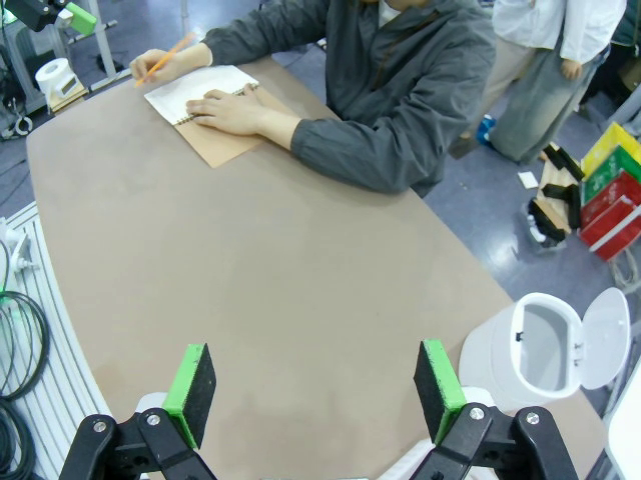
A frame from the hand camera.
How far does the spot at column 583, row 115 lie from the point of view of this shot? The spot at column 583, row 115 appears at a camera distance of 273 cm.
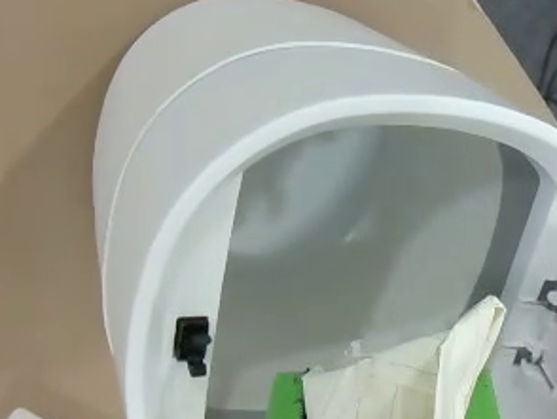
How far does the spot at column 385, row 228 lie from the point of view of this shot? The spot at column 385, row 228 appears at a camera distance of 28 cm.
